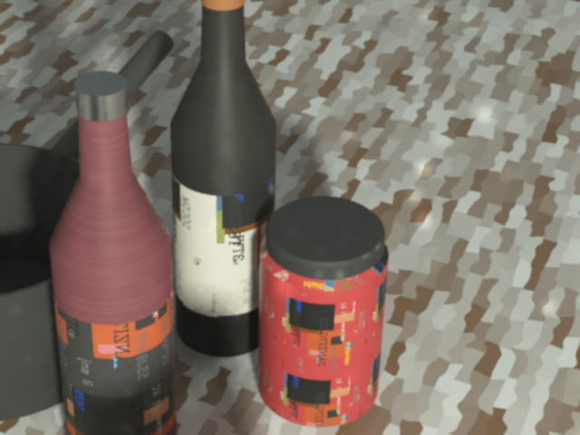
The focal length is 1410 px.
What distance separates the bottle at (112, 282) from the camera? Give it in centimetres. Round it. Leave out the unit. 86
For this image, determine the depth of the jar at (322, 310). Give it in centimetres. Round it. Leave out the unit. 95
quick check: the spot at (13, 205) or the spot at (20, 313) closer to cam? spot at (20, 313)
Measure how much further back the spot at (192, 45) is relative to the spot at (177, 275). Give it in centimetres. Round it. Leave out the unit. 42
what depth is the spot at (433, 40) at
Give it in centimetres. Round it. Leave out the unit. 151
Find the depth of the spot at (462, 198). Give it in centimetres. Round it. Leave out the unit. 127
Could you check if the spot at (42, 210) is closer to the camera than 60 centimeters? Nope.
